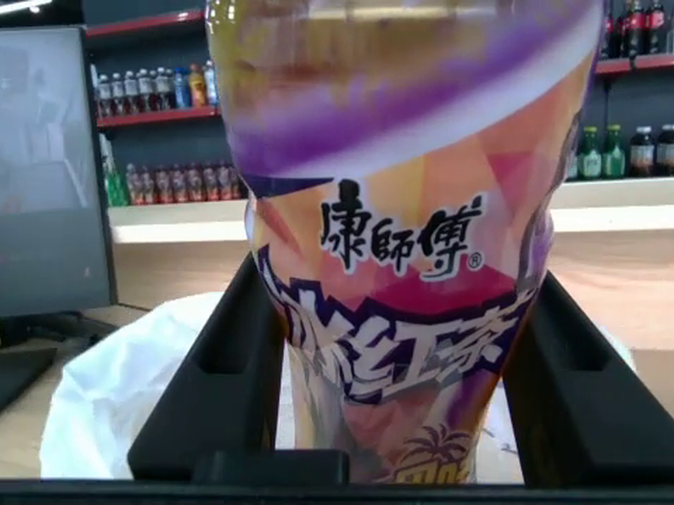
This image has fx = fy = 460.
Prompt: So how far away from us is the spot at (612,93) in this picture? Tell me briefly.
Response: That's 168.0 centimeters.

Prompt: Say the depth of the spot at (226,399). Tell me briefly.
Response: I'd estimate 7.5 centimeters.

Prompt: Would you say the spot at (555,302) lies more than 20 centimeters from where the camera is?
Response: No

